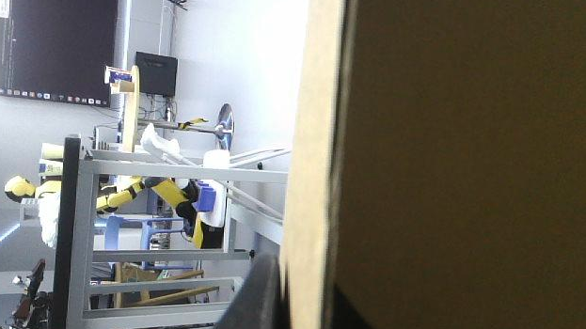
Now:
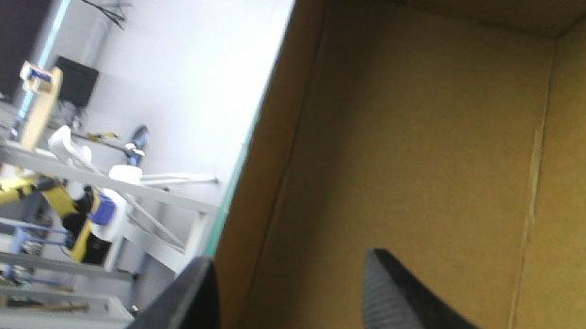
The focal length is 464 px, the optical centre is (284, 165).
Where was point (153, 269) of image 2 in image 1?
[265, 245]
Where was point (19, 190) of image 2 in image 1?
[130, 190]
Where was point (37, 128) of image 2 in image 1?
[131, 128]
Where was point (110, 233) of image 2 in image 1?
[217, 219]
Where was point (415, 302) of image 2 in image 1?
on the gripper
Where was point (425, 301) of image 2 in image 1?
on the gripper
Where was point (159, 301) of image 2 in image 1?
on the gripper
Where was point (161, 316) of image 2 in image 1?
on the gripper
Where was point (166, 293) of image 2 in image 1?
on the gripper
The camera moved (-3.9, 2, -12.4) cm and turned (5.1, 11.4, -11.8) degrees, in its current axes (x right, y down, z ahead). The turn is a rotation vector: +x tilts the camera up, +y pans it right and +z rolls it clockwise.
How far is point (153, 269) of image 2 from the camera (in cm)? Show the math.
Match in image 1: (265, 245)
Lens distortion: small
Without the rotation = (265, 245) rotated by (-5.1, -11.4, 11.8) degrees = (148, 276)
Shift in y = 276 - 269 = 7 px, too small to triangulate
Depth: about 348.9 cm
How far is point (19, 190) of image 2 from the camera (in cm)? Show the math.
Match in image 1: (130, 190)
Lens distortion: small
Without the rotation = (130, 190) rotated by (-5.1, -11.4, 11.8) degrees = (11, 190)
Shift in x = 11 - 19 = -8 px, too small to triangulate
Depth: about 388.8 cm
